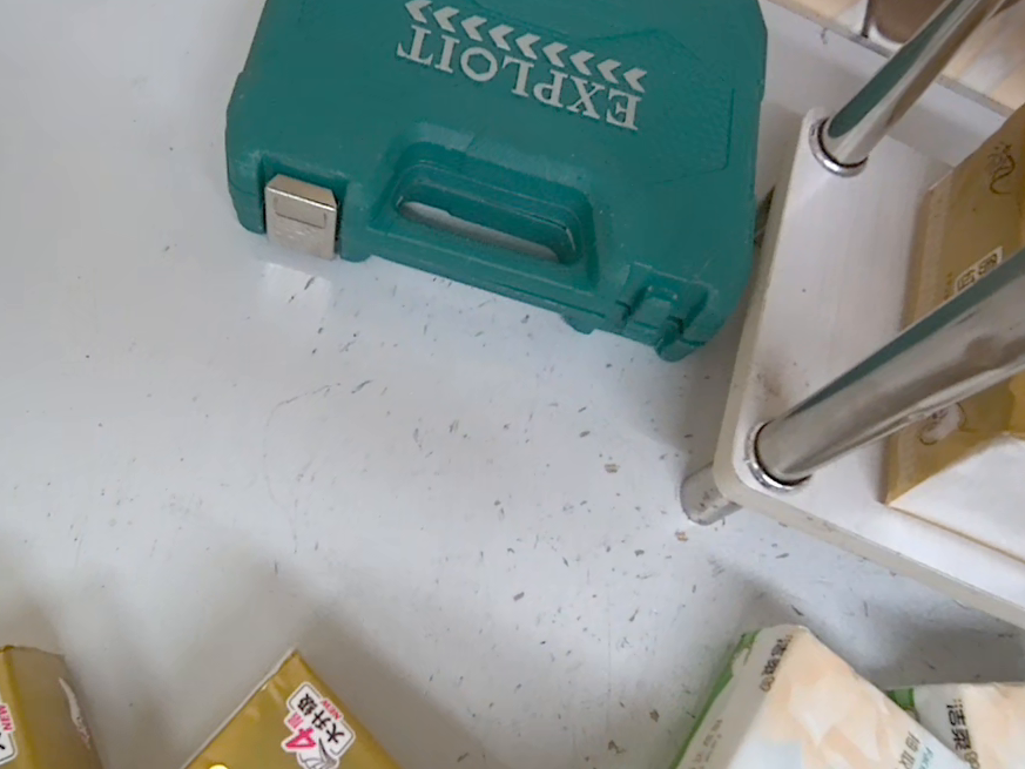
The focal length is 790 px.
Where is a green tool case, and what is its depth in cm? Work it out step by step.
Pixel: (496, 88)
Edges: (260, 22), (753, 188)
Apparent size = √((753 - 260)² + (188 - 22)²) = 520 px
Actual size ≈ 23.6 cm
Depth = focal length × actual size / apparent size = 790 × 23.6 / 520 = 35.9 cm
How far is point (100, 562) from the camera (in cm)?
32.6
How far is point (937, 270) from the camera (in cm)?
34.1
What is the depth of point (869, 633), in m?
0.382
